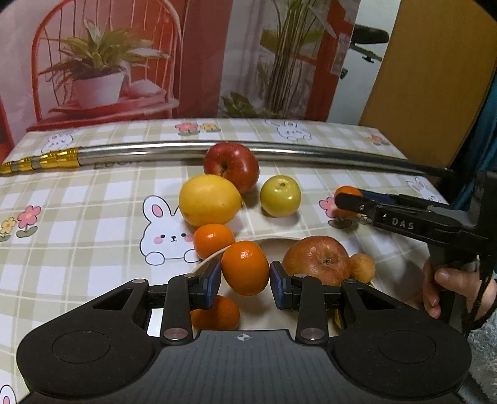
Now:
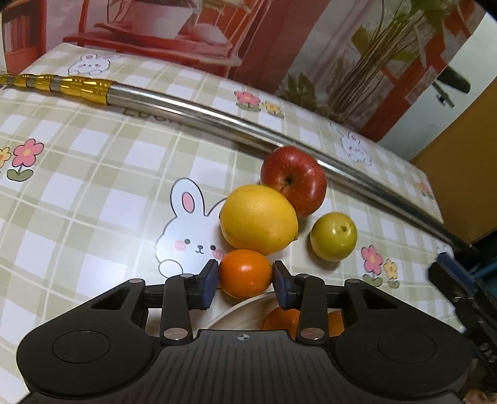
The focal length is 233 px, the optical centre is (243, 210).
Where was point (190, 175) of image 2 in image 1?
[154, 193]
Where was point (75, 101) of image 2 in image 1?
[55, 171]
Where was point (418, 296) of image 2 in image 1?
hidden
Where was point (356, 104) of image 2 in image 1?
[290, 97]
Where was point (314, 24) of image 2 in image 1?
[224, 45]
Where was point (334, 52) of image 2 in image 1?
[251, 62]
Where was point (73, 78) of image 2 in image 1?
[48, 154]
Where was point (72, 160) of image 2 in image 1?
[65, 210]
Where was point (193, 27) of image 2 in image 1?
[129, 87]
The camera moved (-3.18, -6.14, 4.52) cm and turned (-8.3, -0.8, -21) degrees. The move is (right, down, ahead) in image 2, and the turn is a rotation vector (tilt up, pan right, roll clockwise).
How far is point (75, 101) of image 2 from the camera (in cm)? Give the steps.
Match in image 1: (55, 171)
Lens distortion: too large to triangulate
Depth: about 20.2 cm
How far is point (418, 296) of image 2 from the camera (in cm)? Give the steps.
Match in image 1: hidden, so can't triangulate
Depth: about 25.2 cm
